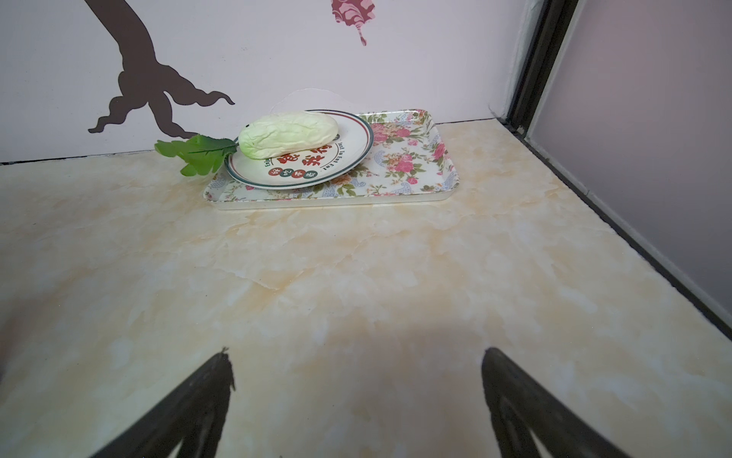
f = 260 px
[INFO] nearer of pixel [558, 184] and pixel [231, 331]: pixel [231, 331]
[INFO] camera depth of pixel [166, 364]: 0.189 meters
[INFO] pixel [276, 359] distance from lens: 0.188 meters
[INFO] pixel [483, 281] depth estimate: 0.222 meters
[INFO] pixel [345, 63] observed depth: 0.411 meters
